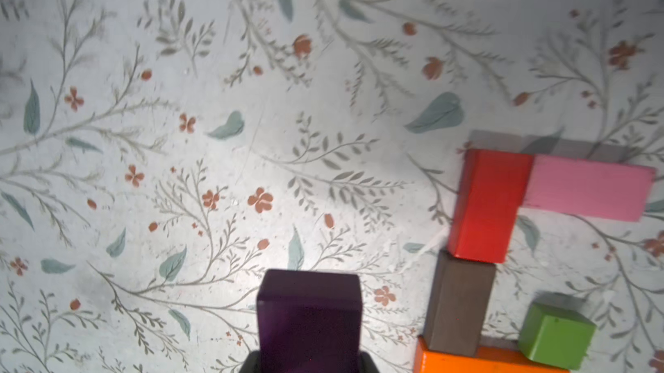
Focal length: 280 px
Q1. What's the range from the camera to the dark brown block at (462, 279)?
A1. 16.8 cm

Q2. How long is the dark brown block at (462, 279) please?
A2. 6.0 cm

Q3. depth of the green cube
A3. 16.8 cm

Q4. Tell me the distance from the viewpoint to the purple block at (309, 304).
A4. 7.3 cm

